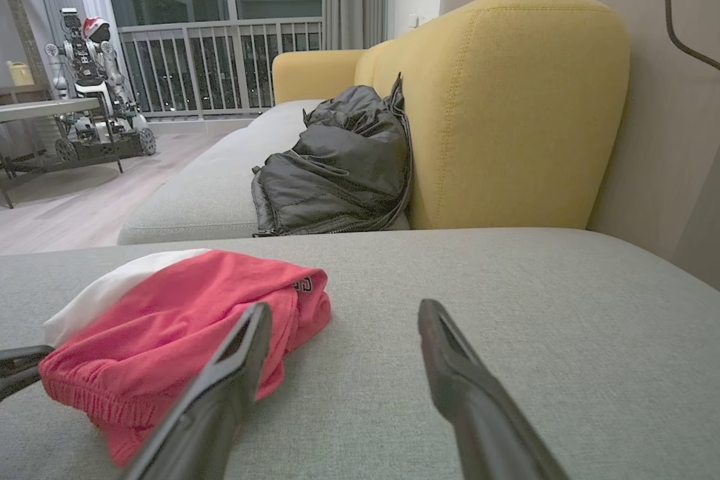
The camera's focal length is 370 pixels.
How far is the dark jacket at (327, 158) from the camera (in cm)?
68.2
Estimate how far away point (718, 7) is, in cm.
40.7
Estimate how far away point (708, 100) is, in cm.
43.6
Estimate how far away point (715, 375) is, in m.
0.258
